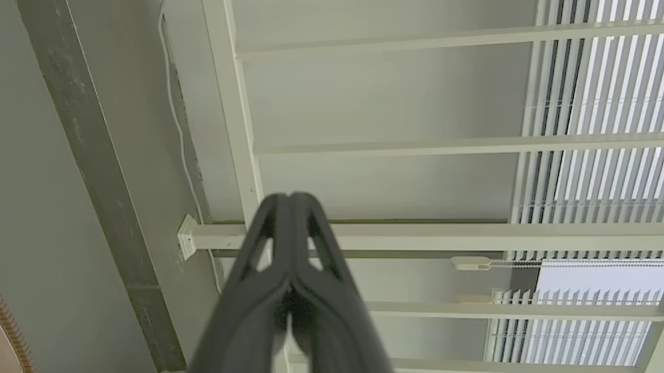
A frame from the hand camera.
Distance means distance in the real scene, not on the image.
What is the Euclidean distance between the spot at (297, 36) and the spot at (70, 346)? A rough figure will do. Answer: Approximately 72cm.
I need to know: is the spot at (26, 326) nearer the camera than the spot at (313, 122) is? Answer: Yes.
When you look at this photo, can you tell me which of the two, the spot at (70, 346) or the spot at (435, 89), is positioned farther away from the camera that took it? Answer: The spot at (435, 89).
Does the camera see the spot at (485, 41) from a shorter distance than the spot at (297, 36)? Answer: Yes.
